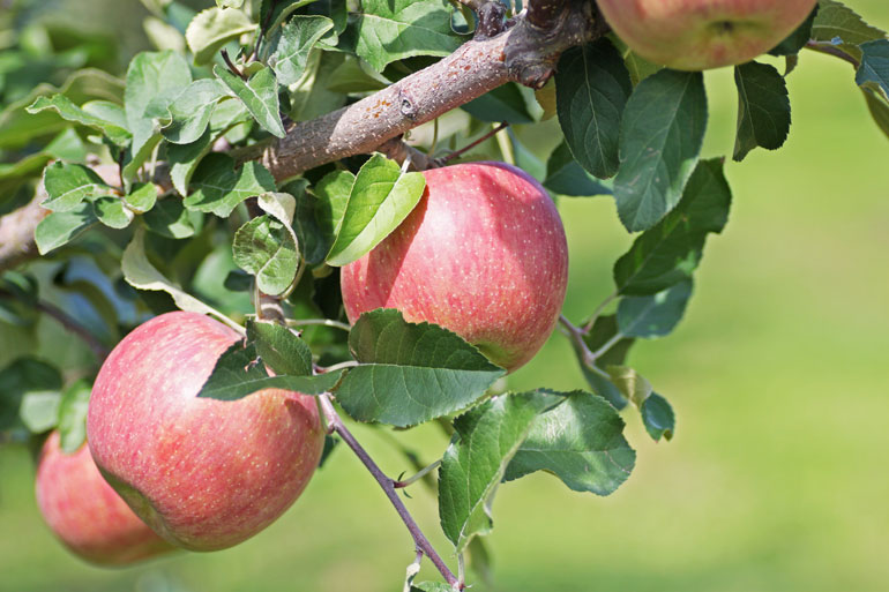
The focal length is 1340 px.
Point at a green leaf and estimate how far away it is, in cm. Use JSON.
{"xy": [410, 371], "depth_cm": 43.4}
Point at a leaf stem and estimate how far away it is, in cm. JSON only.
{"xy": [319, 322], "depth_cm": 48.2}
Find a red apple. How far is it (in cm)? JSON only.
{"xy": [198, 436], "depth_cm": 46.4}
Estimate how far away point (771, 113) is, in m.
0.417
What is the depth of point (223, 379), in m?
0.416
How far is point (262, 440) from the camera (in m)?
0.468
